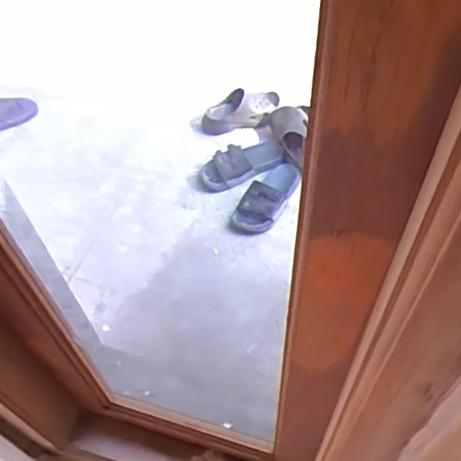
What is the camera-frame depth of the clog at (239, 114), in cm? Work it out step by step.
Edge pixels: (200, 119), (279, 104)
Actual size across the view ≈ 23.5 cm
Size in pixels = sqrt((279 - 200)^2 + (119 - 104)^2) = 80 px
Focal length ≈ 590 px
Depth = focal length * actual size / size in pixels = 590 * 23.5 / 80 = 173.3 cm
